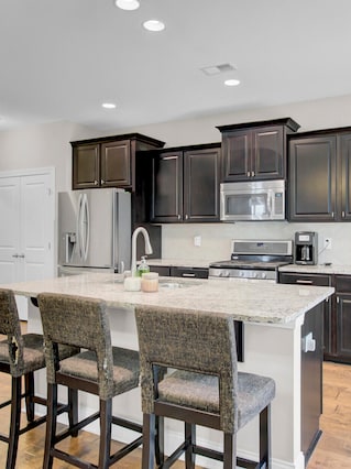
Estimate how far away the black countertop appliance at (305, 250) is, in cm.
435.5
